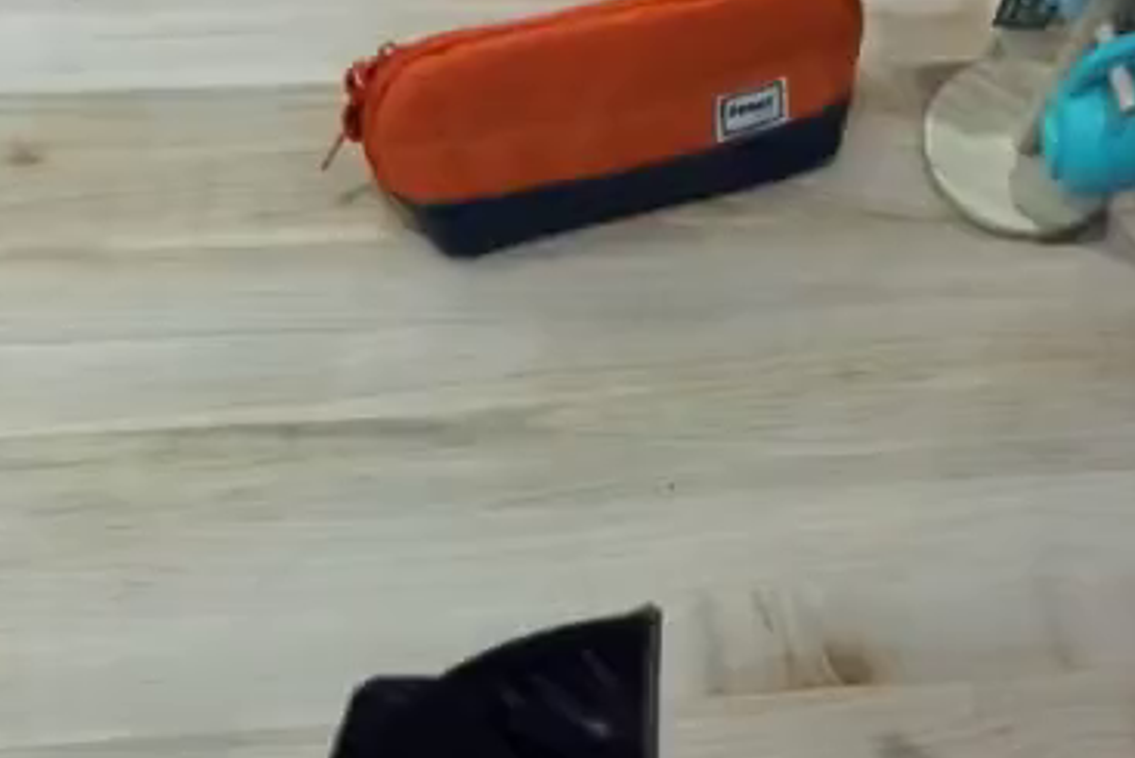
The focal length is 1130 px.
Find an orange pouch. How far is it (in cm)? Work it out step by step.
Location: (607, 106)
Edges: (367, 166), (860, 48)
Apparent size = √((860 - 367)² + (166 - 48)²) = 507 px
Actual size ≈ 23.3 cm
Depth = focal length · actual size / apparent size = 1130 · 23.3 / 507 = 51.9 cm
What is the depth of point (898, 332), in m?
0.543
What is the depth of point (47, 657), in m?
0.480
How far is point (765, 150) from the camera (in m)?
0.544
